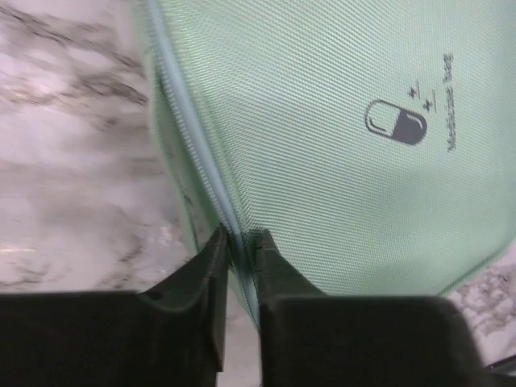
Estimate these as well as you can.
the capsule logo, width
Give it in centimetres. 1.5cm
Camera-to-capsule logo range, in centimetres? 14.8cm
